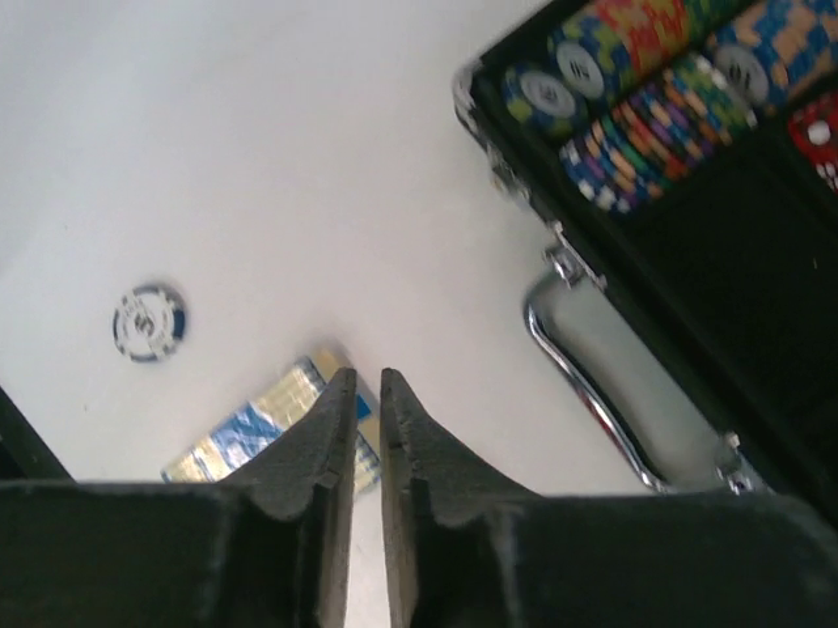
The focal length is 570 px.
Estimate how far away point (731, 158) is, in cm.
22.9
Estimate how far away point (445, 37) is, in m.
0.29
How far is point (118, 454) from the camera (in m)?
0.30
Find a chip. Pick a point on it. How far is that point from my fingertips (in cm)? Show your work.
Where the fingertips would meet: pixel (368, 378), depth ~ 14.9 cm
Chip: pixel (151, 319), depth ~ 30.3 cm
Forward = object depth - fingertip depth = 30.3 - 14.9 = 15.4 cm
Right of the fingertips ~ -11.8 cm
Down from the fingertips ~ -1.4 cm
Total distance = sqrt(forward**2 + right**2 + down**2) = sqrt(15.4**2 + (-11.8)**2 + (-1.4)**2) = 19.5 cm
